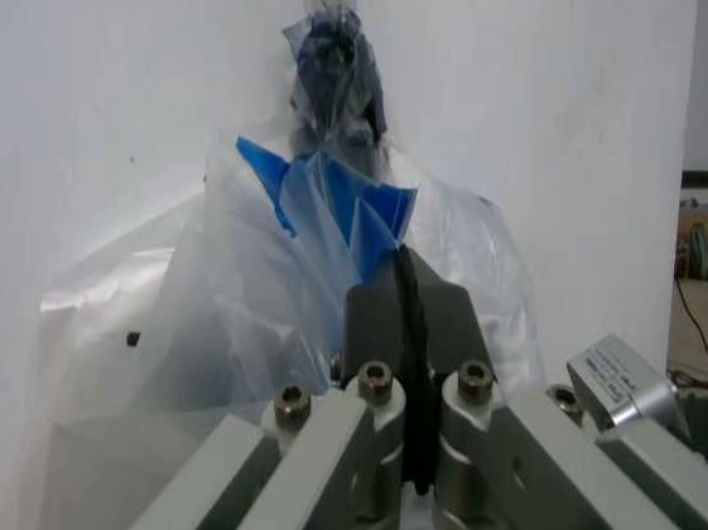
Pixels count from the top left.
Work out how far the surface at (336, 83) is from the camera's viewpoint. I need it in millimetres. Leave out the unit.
261
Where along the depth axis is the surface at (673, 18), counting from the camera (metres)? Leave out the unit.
0.485
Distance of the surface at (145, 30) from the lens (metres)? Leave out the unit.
0.238
